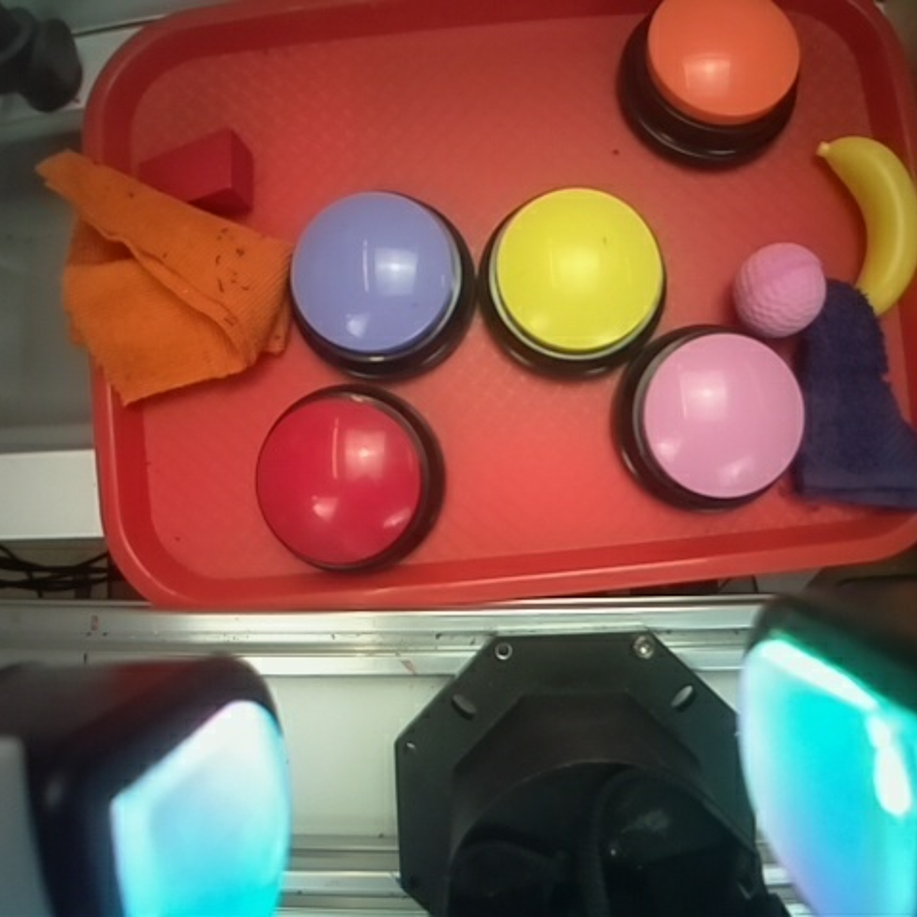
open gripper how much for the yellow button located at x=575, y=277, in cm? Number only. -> 7.9
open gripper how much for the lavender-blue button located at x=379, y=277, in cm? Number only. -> 7.4
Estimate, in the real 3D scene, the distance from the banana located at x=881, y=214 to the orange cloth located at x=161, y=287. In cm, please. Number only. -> 33.7
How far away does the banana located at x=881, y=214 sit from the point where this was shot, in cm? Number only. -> 29.3
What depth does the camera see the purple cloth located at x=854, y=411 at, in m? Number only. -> 0.289
